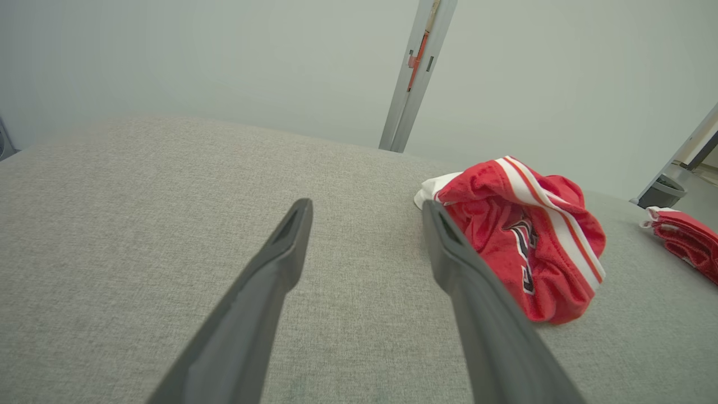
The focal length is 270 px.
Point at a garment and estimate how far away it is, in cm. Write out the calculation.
Pixel: (532, 230)
Endpoints: (470, 168), (594, 293)
Size in the image = √((594 − 470)² + (293 − 168)²) = 176 px
Real size ≈ 13.3 cm
Depth = focal length × real size ÷ size in the image = 270 × 13.3 ÷ 176 = 20.4 cm
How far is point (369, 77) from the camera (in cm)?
66.8
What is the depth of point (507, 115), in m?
0.751
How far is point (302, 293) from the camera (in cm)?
20.4
